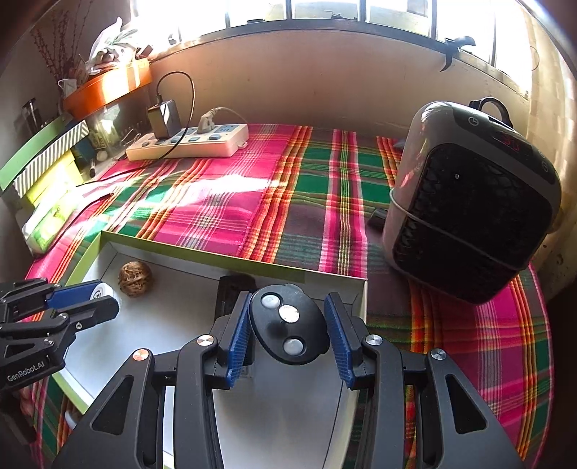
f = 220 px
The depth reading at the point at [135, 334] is 135 mm.
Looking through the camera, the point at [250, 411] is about 105 mm away.
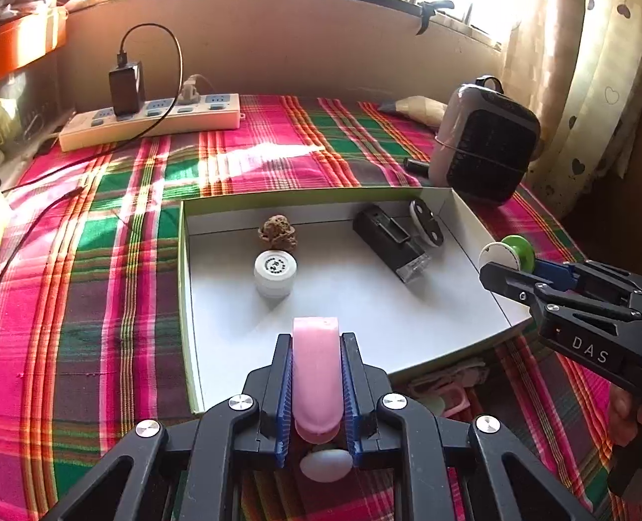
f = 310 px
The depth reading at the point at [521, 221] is 339 mm.
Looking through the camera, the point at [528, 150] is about 265 mm away.
